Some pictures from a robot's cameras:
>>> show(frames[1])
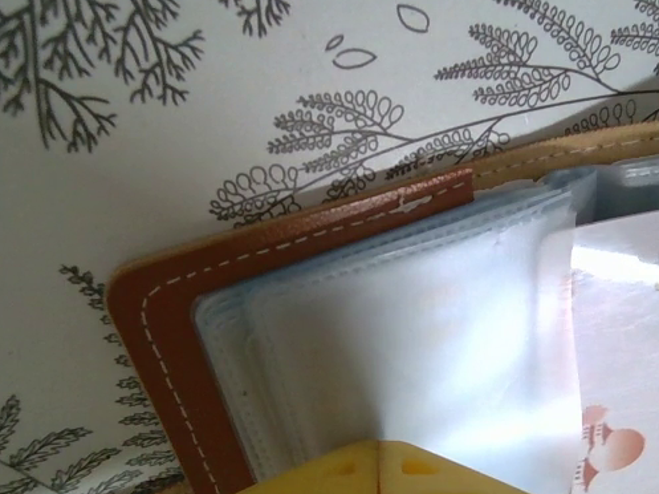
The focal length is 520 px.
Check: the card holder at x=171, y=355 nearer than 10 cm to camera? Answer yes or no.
yes
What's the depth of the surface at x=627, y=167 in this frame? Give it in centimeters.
8.5
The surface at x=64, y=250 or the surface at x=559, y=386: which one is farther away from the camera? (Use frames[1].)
surface at x=559, y=386
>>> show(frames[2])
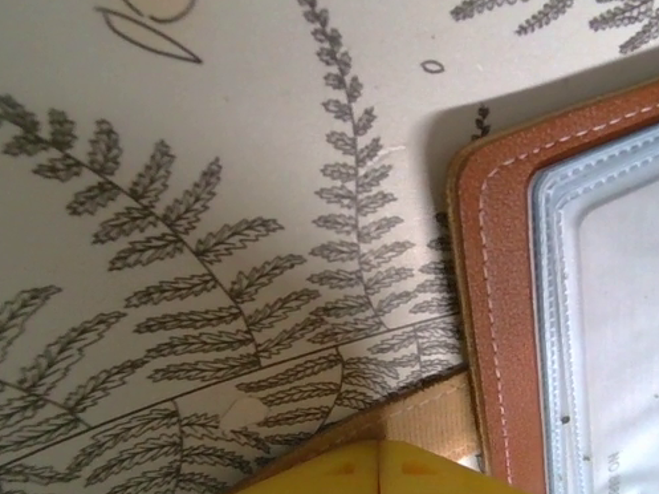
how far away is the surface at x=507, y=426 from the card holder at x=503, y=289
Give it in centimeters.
2.9
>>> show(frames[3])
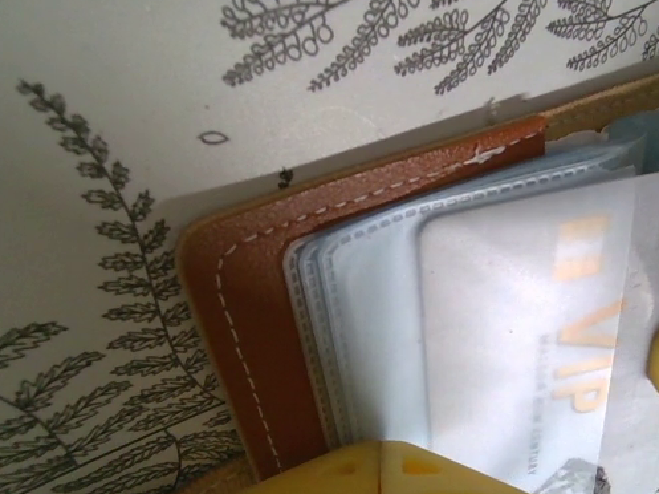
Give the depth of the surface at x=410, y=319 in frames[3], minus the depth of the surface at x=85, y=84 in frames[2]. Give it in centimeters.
2.3
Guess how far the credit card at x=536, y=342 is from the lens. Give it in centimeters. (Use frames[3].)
9.0
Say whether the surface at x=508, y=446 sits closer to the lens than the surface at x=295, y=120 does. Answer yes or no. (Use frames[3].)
no
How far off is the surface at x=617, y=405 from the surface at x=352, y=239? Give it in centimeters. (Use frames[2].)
6.4
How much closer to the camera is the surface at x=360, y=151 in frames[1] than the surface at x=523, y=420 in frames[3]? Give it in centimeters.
2.0
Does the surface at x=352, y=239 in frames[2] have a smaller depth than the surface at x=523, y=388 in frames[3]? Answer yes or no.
yes
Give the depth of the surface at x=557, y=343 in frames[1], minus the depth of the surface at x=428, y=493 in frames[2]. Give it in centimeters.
2.3
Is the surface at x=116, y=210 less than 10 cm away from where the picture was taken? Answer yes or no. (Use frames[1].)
yes
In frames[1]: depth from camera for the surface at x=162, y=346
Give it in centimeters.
7.5
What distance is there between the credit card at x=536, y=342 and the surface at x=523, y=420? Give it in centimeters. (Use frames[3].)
2.0
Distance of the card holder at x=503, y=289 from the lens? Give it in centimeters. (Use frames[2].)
7.9
